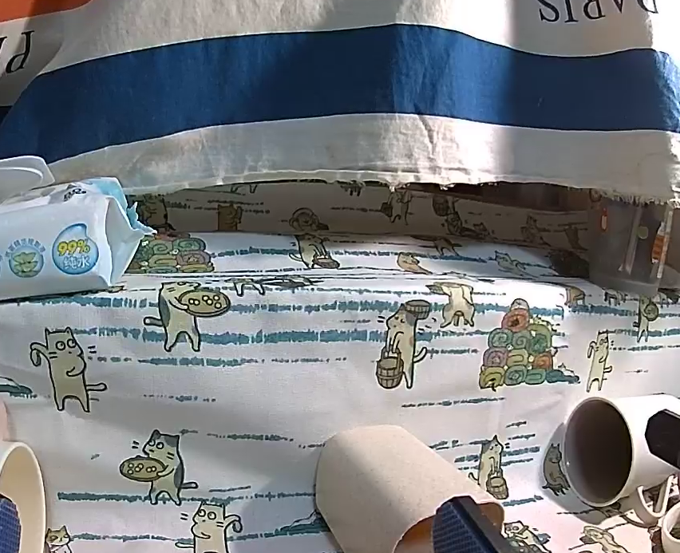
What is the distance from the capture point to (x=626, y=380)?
1.268ft

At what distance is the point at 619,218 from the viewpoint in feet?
1.233

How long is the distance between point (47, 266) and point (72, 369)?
0.191ft

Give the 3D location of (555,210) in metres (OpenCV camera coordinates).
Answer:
(0.257, -0.084, 0.539)

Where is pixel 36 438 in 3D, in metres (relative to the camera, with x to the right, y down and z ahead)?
(-0.171, 0.090, 0.229)

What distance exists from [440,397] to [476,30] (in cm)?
26.3

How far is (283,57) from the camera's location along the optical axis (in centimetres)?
31.5

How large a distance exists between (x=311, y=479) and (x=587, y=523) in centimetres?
21.0

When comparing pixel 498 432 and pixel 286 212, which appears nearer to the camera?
pixel 498 432

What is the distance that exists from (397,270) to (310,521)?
185 millimetres

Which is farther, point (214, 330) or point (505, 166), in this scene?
point (505, 166)

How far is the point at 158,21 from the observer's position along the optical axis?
0.265 meters

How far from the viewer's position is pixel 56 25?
27.1cm

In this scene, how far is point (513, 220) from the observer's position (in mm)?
510

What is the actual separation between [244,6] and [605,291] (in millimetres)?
342

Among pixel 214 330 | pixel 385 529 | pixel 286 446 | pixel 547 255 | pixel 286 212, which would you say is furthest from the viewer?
pixel 547 255

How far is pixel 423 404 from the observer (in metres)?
0.310

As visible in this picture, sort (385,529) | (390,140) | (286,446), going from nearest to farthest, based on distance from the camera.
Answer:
1. (385,529)
2. (286,446)
3. (390,140)

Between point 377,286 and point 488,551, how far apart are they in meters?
0.216

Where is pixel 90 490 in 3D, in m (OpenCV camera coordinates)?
(-0.146, 0.127, 0.245)

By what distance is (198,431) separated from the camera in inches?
10.29

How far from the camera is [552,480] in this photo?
34.7 cm
